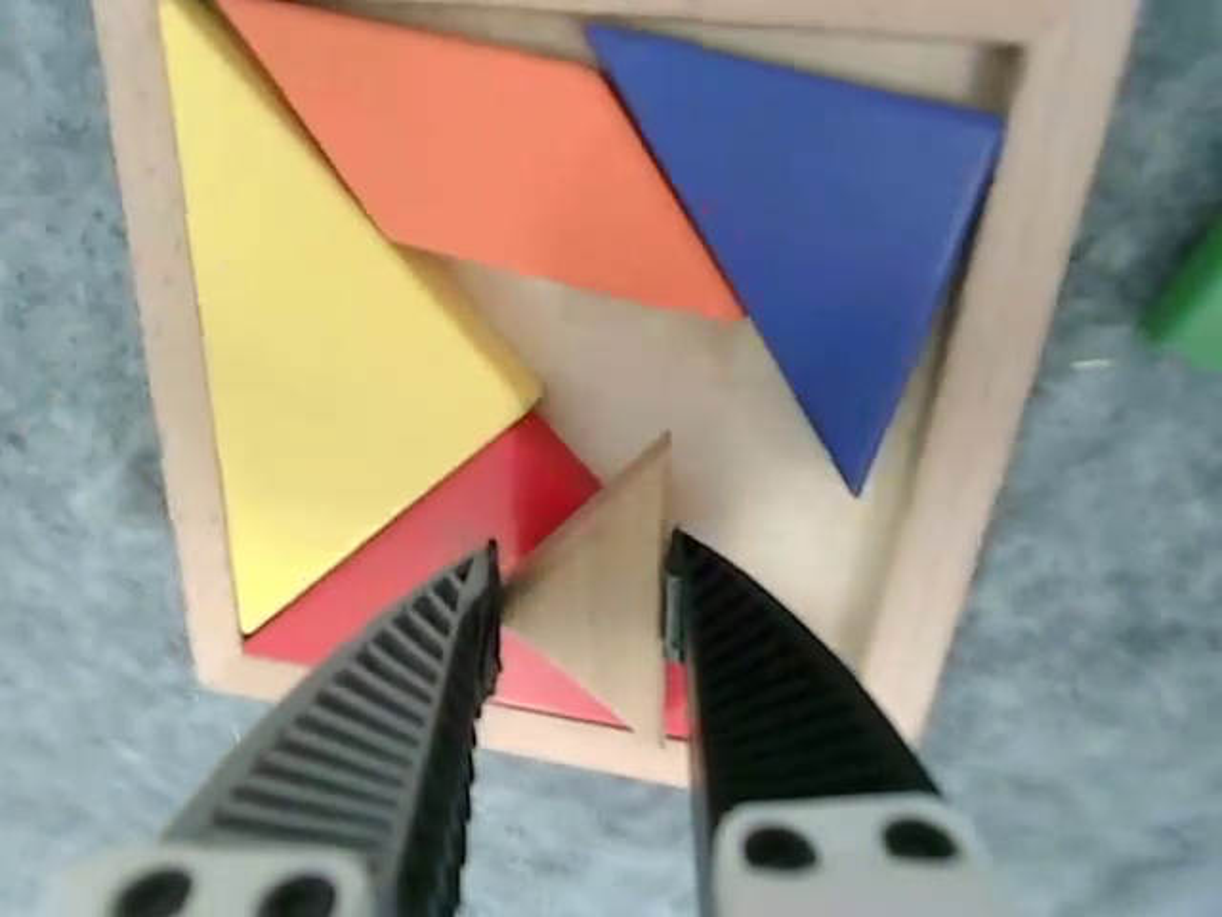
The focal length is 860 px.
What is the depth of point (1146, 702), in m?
0.13
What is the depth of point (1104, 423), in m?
0.11
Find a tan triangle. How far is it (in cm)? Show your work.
Location: (600, 600)
Edges: (506, 586), (661, 592)
Apparent size = √((661 - 506)² + (592 - 586)²) = 155 px
Physical size ≈ 2.3 cm
Depth = focal length × physical size / apparent size = 860 × 2.3 / 155 = 12.8 cm
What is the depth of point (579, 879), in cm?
17.3
